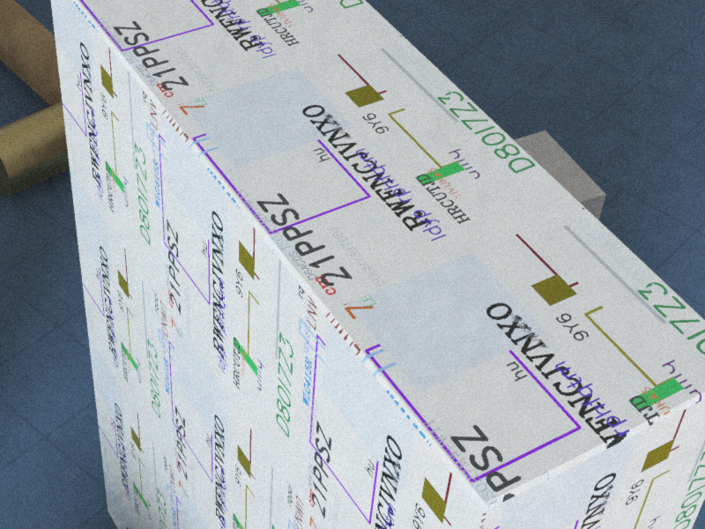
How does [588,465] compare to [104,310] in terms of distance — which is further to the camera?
[104,310]

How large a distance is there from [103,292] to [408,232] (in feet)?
0.437

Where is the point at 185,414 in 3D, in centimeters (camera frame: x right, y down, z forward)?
(-4.1, 3.7, 32.2)

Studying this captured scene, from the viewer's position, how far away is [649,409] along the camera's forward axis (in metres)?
0.215

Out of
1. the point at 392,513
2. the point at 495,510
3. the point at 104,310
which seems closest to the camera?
the point at 495,510

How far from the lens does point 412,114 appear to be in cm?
26.7

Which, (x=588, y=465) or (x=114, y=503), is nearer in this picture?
(x=588, y=465)

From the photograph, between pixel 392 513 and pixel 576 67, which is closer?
pixel 392 513

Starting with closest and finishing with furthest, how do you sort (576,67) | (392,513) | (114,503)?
(392,513), (114,503), (576,67)

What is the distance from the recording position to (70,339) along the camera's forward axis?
1.632 feet

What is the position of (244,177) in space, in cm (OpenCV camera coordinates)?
(-2.0, -1.6, 24.9)

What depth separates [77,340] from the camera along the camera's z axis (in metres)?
0.497

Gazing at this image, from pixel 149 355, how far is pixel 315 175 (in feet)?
0.330

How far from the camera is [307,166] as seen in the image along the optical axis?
0.253m

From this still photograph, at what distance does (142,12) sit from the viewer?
28.6 centimetres

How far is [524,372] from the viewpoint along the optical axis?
0.719 ft

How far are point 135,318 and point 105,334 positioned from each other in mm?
35

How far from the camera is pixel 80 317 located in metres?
0.506

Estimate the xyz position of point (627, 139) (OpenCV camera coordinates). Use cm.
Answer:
(12.6, -5.7, 60.6)

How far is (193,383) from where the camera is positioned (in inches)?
12.09

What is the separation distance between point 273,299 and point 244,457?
0.061 meters

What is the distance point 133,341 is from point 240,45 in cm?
9.6

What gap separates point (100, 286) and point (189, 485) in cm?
5.8
